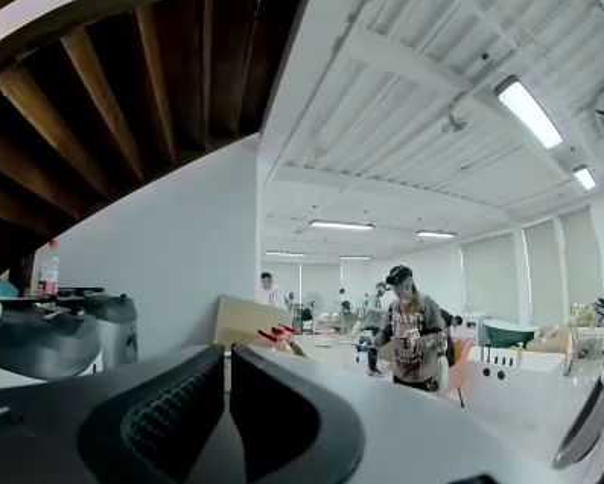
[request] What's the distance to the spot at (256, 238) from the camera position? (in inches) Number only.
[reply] 68.9
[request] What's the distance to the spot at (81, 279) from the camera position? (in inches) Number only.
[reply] 42.8
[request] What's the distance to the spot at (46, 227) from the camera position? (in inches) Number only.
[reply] 36.5
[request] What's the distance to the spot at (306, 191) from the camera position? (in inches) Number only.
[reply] 129.4
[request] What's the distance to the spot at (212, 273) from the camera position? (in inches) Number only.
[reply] 60.8
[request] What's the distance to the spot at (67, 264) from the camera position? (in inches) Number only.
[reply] 41.2
